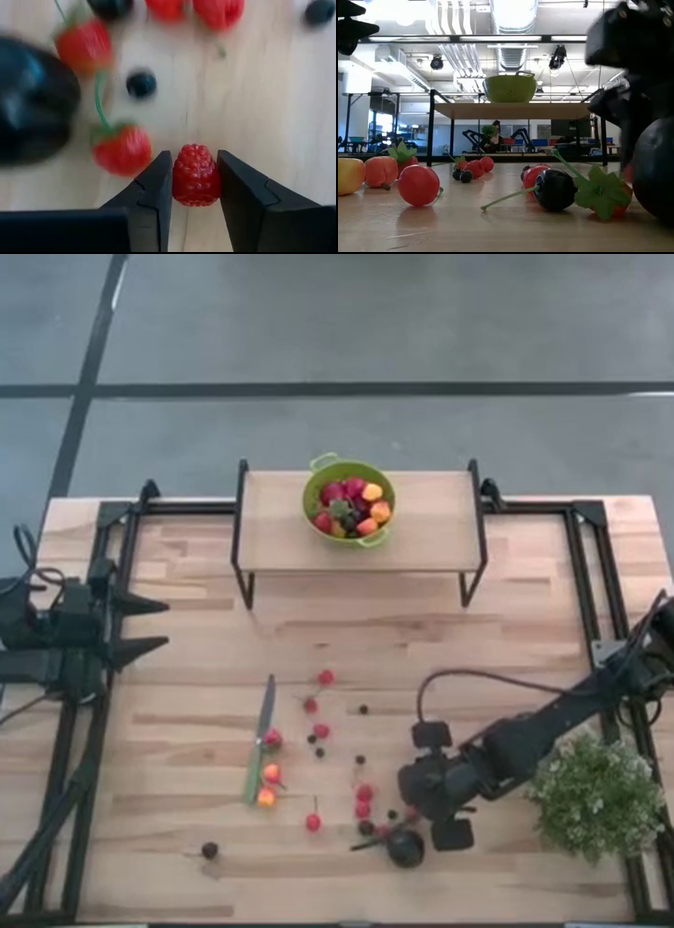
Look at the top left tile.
Question: What's the straight distance from the green stem near column 99, row 102 over to the small dark blueberry near column 140, row 83?
Answer: 2.5 centimetres

Question: What depth would a depth sensor at the camera report for the green stem near column 99, row 102?
Answer: 11.9 centimetres

Question: How wide does the hand have to open to take the small dark blueberry near column 140, row 83?
Answer: 1.5 centimetres

